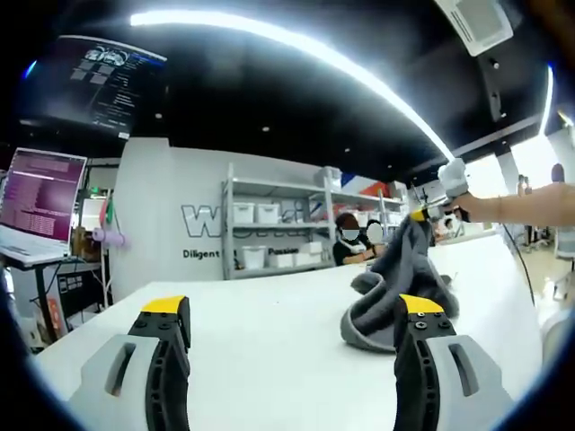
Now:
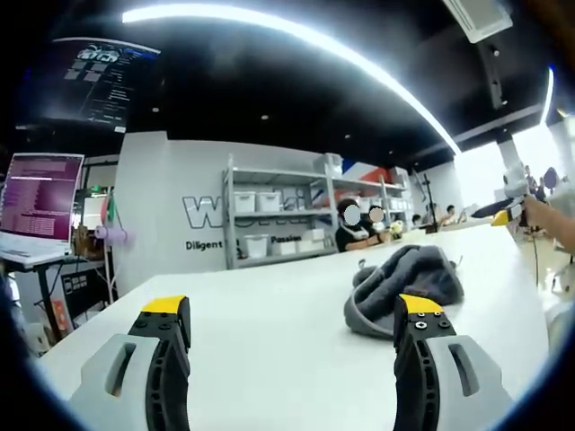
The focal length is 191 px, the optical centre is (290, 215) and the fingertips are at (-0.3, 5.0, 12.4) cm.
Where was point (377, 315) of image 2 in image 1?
[372, 329]
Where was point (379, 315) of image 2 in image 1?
[374, 329]
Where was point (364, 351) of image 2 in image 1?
[359, 363]
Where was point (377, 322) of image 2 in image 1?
[371, 336]
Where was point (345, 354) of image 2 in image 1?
[341, 364]
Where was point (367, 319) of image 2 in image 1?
[361, 334]
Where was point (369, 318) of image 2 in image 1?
[363, 332]
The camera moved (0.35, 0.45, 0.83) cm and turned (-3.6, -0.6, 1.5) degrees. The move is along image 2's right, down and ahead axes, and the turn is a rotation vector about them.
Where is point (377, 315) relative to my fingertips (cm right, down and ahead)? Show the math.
In image 1: (372, 329)
Lens distortion: too large to triangulate
Estimated depth ≈ 22.6 cm
Right of the camera ≈ 12.6 cm
Down from the camera ≈ 14.5 cm
Offset = (right, down, depth) − fingertips = (12.6, 14.5, 22.6) − (-0.3, 5.0, 12.4) = (12.9, 9.5, 10.2) cm
Would closing now pinch that exact spot? no
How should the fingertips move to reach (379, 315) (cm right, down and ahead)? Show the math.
In image 1: (374, 329)
Lens distortion: too large to triangulate
Estimated depth ≈ 22.6 cm
Right of the camera ≈ 12.9 cm
Down from the camera ≈ 14.5 cm
Offset = (right, down, depth) − fingertips = (12.9, 14.5, 22.6) − (-0.3, 5.0, 12.4) = (13.2, 9.5, 10.2) cm
Would closing now pinch that exact spot? no
